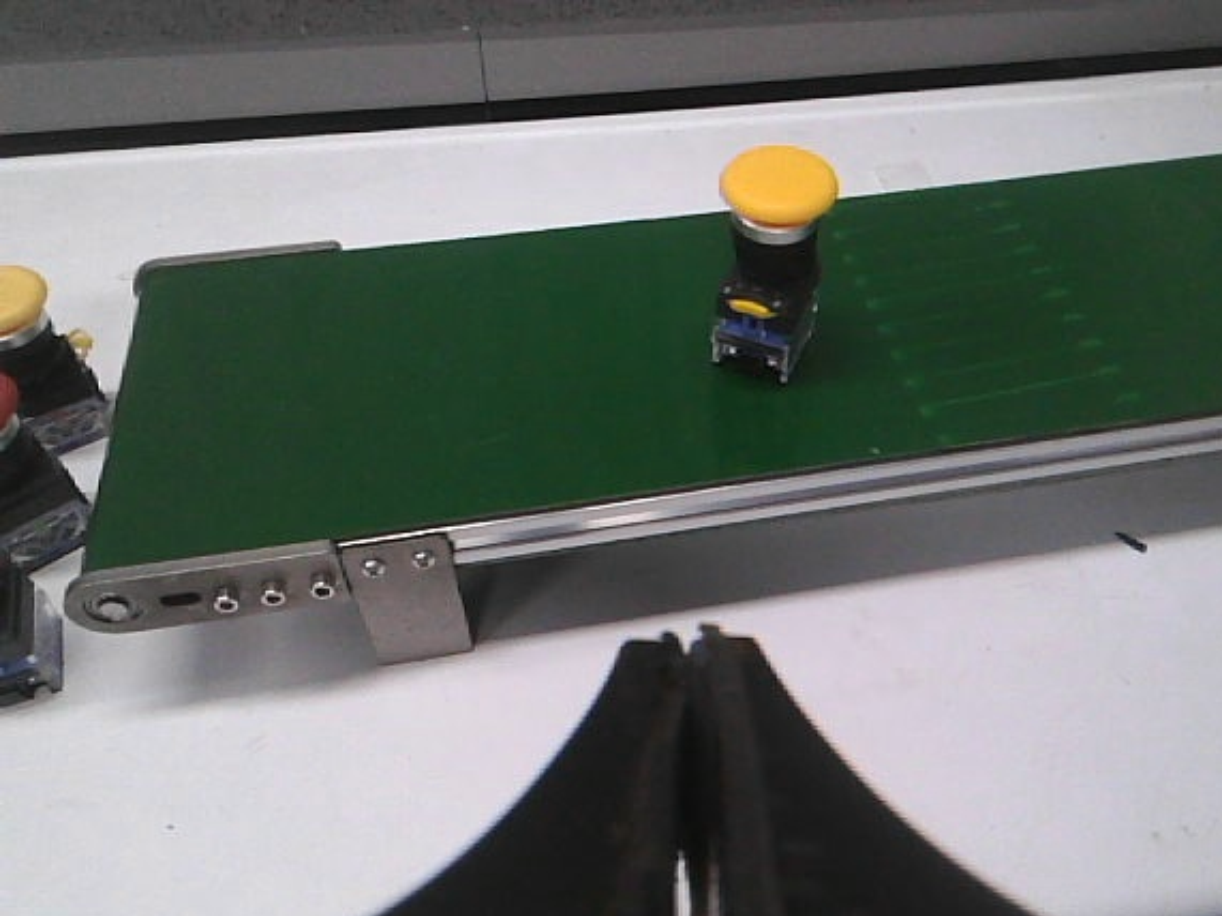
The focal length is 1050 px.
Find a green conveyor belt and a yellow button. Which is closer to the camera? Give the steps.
Green conveyor belt: at (354, 394), depth ≈ 37.3 cm
Yellow button: at (782, 187), depth ≈ 33.2 cm
Compare the depths: 33.2 < 37.3
Answer: yellow button
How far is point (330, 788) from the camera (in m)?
0.350
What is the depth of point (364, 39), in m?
0.571
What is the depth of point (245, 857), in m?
0.334
